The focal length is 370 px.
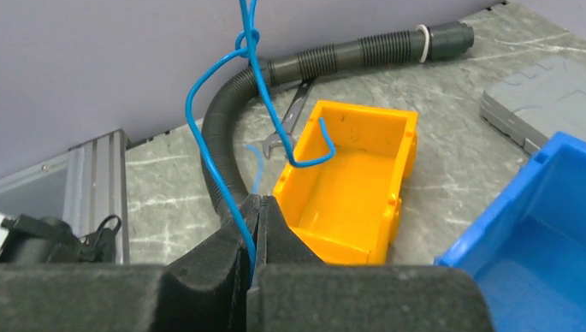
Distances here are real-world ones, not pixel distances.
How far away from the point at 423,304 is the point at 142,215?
517 mm

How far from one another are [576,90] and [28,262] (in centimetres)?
59.5

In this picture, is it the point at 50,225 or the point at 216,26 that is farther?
the point at 216,26

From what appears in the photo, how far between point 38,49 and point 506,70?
0.658 metres

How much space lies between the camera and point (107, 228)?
48.7 centimetres

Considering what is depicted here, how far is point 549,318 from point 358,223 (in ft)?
0.623

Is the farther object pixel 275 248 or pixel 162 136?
pixel 162 136

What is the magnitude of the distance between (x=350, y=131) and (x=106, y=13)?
0.361 m

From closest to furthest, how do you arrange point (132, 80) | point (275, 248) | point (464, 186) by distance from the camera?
1. point (275, 248)
2. point (464, 186)
3. point (132, 80)

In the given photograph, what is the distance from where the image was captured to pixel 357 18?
61.6cm

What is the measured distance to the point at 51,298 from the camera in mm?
31

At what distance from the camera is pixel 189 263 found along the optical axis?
0.261 feet

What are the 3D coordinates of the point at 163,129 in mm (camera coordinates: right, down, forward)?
(-229, -64, 645)

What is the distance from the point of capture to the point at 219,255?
0.084m

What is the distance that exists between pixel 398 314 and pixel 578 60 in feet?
2.146

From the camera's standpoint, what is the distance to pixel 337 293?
0.032 m

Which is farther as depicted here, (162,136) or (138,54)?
(162,136)

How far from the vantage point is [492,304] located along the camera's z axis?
0.355m

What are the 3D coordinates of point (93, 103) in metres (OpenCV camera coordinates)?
(-0.315, -0.098, 0.567)

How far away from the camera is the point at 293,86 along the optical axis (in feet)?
1.985

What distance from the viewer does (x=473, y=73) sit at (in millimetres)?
552

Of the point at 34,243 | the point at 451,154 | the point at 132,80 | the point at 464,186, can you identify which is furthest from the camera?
the point at 132,80

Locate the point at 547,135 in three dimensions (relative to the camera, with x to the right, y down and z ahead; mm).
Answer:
(273, -33, 408)
